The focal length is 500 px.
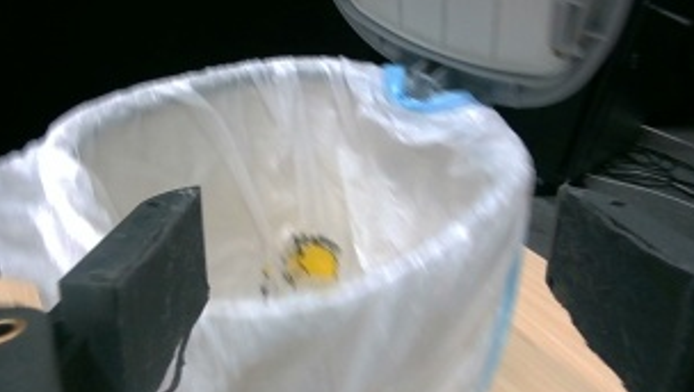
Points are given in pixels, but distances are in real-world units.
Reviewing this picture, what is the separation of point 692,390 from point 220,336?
0.110 m

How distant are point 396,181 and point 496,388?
220mm

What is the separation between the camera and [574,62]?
0.221 meters

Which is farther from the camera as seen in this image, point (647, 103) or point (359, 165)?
point (647, 103)

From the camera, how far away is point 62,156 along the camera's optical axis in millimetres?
198

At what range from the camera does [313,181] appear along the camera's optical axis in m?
0.348

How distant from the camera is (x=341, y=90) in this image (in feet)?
1.019

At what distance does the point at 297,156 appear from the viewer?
0.337m

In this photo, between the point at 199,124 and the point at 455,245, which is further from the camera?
the point at 199,124

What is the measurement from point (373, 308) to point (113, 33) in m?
0.895

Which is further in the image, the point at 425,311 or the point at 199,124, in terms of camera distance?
the point at 199,124

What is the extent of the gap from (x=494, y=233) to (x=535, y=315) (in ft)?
1.038

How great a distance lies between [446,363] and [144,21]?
0.887 m

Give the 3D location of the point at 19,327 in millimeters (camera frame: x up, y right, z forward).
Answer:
(-16, -40, 60)

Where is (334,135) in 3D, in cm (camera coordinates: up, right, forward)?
(4.0, -0.9, 32.9)

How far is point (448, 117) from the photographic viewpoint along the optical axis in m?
0.263

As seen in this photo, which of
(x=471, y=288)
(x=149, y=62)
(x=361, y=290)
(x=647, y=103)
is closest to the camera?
(x=361, y=290)

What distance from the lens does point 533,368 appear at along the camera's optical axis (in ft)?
1.420

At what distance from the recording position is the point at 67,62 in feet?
2.817

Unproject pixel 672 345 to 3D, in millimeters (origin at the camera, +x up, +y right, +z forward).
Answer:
(-20, 44, 69)

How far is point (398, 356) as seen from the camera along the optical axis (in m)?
0.179

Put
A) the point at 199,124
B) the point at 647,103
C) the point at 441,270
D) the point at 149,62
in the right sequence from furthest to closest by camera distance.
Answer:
1. the point at 647,103
2. the point at 149,62
3. the point at 199,124
4. the point at 441,270

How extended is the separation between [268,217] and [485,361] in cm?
17.5
